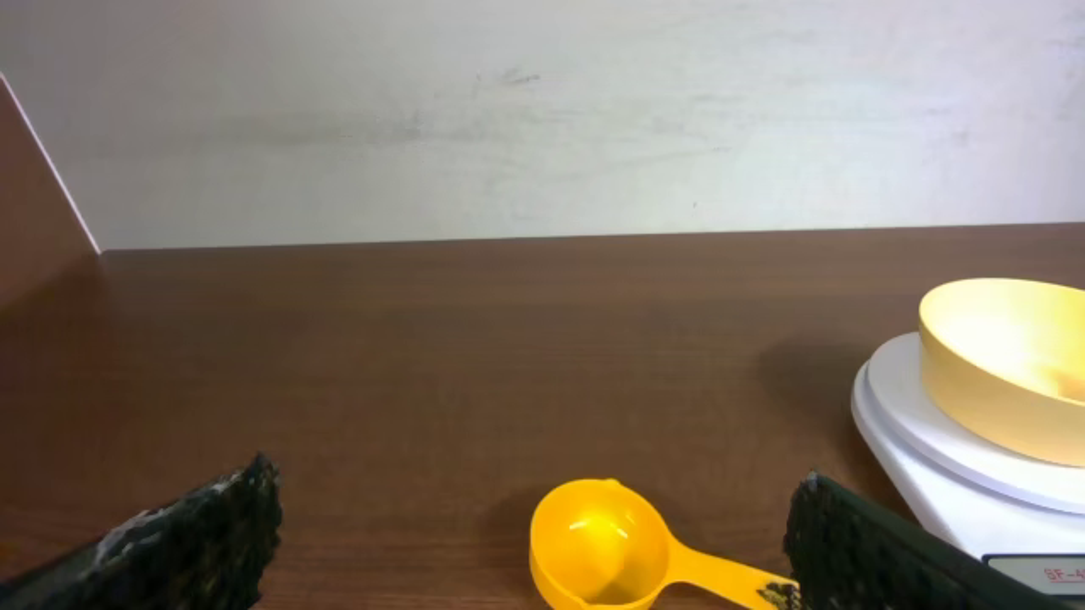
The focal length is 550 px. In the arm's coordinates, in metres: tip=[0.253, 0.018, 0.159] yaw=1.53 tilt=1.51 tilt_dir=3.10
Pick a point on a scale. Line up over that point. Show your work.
Scale: pixel (906, 431)
Spot straight below the gripper: below the picture
Error right in the picture ~ 0.189 m
Error up in the picture ~ 0.159 m
Picture right, in the arm's axes = (cos(yaw), sin(yaw)) = (cos(1.53), sin(1.53)) = (0.041, 0.999)
Picture up, in the arm's axes = (-sin(yaw), cos(yaw)) = (-0.999, 0.041)
Move = error right * picture right + error up * picture up = 0.189 * (0.041, 0.999) + 0.159 * (-0.999, 0.041) = (-0.151, 0.195) m
New position = tip + move = (0.253, 0.018) + (-0.151, 0.195) = (0.102, 0.213) m
Distance to move = sqrt((-0.151)**2 + 0.195**2) = 0.247 m
Lined up before moving (within 0.02 m)? 0.247 >= 0.02, so no
